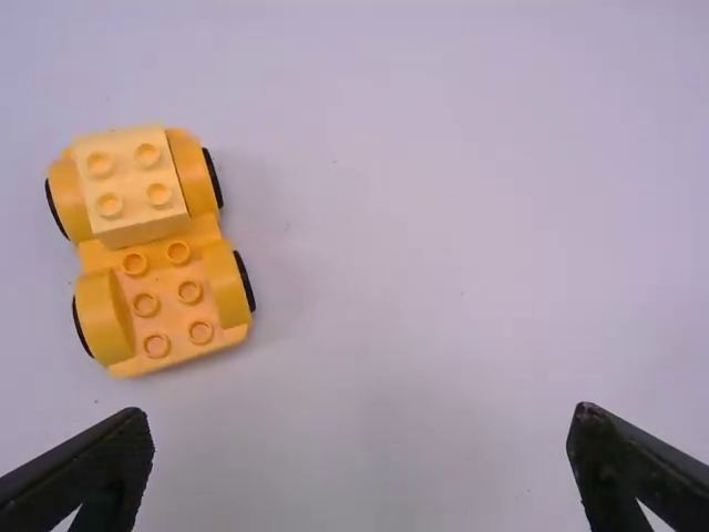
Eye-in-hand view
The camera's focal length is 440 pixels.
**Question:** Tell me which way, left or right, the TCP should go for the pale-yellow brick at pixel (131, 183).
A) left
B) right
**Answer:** A)

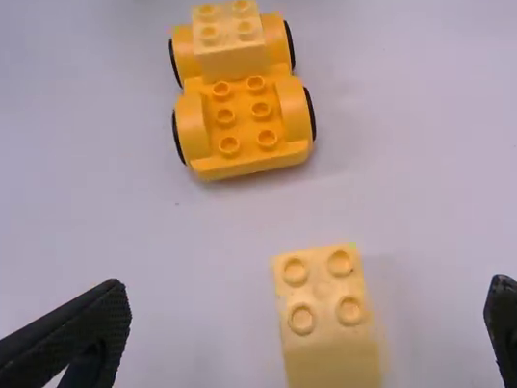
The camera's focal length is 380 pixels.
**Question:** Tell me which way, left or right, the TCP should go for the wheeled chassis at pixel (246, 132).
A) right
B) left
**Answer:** B)

